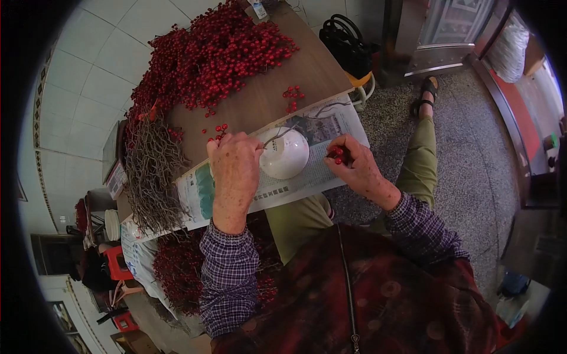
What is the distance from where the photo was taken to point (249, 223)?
625 mm

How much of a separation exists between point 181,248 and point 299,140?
2.628 ft

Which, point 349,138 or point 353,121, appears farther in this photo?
point 353,121

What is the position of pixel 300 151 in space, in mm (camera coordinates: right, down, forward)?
(8, -54, 357)

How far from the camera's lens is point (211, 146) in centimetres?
26.5

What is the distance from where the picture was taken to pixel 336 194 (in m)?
0.836

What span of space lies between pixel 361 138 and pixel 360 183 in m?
0.114

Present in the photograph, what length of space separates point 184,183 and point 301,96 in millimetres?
418

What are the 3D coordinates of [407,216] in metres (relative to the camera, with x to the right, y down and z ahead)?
(0.198, 0.067, 0.277)

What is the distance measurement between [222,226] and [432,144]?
27.89 inches

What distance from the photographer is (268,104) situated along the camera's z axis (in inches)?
15.86

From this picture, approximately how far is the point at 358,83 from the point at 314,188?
1.707 feet

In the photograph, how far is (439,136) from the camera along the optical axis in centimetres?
71.1

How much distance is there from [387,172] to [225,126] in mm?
738

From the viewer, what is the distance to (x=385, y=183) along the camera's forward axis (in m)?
0.297

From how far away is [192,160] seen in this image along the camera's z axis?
0.442 m

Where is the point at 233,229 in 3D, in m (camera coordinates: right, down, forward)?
(-0.091, 0.074, 0.245)

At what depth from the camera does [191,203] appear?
0.464 m

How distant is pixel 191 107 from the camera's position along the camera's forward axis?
46.9cm
